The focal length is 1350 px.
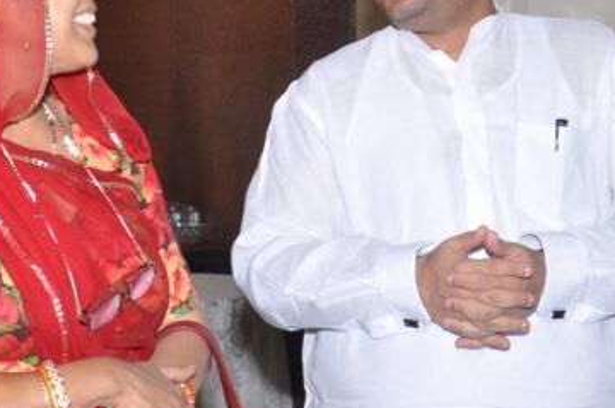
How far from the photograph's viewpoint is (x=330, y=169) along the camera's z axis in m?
2.30

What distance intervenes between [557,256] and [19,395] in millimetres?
843

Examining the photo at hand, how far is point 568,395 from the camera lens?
2.14m

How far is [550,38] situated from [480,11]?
13cm

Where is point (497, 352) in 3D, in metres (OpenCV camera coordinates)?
(0.30, 0.23, 2.14)

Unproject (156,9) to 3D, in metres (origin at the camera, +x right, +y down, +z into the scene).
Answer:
(-0.73, -0.93, 6.44)

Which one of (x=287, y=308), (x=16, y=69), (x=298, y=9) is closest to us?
(x=16, y=69)

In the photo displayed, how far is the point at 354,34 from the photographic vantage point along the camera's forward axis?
523cm

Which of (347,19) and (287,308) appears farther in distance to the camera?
(347,19)

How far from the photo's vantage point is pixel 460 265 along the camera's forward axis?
204 centimetres

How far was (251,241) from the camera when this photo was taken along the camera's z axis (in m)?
2.26

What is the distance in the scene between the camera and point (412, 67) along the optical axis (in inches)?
91.2

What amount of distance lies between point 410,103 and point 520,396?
0.52 m

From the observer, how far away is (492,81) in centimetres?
227

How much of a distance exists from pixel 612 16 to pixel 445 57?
2217 mm

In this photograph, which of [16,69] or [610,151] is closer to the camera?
[16,69]

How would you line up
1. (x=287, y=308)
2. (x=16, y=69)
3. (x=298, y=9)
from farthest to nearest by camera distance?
1. (x=298, y=9)
2. (x=287, y=308)
3. (x=16, y=69)

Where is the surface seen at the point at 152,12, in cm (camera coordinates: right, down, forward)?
(-75, -93, 649)

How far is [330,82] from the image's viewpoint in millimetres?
2345

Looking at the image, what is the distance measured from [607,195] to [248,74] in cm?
343

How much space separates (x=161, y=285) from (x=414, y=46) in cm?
64

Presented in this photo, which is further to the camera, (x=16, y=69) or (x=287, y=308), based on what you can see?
(x=287, y=308)

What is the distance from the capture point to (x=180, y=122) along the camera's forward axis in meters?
6.27
